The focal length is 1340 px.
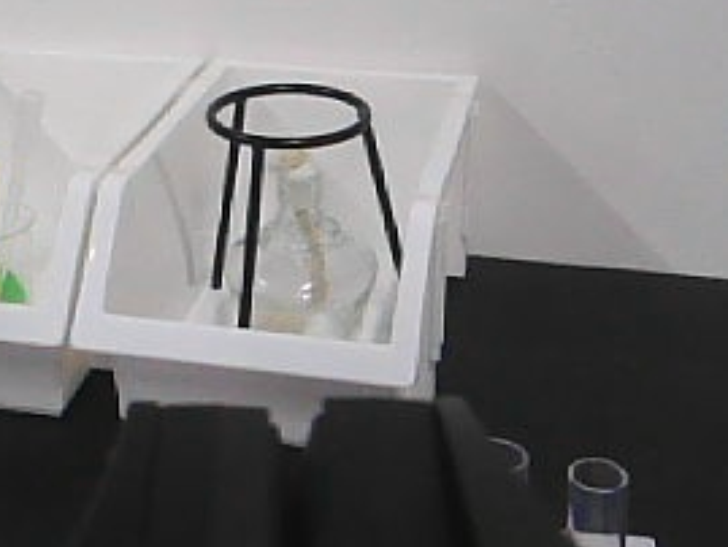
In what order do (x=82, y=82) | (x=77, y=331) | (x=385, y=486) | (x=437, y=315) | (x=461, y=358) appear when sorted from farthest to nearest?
(x=82, y=82) > (x=461, y=358) > (x=437, y=315) > (x=77, y=331) > (x=385, y=486)

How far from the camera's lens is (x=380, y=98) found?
755 millimetres

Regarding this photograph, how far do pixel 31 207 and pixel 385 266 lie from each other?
249mm

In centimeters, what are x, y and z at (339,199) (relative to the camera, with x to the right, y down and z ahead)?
(-1.3, -3.8, 67.5)

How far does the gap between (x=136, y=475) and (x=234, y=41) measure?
68.5cm

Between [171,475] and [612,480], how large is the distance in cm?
28.3

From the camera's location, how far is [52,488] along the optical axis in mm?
595

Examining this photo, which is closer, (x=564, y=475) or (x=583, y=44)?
(x=564, y=475)

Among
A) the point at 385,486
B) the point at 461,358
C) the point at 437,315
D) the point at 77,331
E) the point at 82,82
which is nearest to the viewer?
the point at 385,486

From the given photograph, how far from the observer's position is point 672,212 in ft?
2.523

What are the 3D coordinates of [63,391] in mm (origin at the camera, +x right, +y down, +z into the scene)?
(-143, 56, 635)

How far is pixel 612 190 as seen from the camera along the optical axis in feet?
2.523

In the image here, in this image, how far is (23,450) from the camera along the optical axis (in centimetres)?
61.8

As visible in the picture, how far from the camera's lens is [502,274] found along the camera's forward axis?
0.782m

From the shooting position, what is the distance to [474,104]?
0.739 m

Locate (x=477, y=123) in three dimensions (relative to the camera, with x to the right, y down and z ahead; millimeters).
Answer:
(65, -86, 764)

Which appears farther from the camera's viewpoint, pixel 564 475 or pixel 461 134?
pixel 461 134

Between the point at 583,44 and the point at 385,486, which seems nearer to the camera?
the point at 385,486

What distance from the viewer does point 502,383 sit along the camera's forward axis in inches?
26.69

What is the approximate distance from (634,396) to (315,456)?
58.2cm

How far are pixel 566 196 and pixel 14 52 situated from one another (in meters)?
0.338

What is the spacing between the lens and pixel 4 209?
2.657 feet

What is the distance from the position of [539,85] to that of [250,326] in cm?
22.9
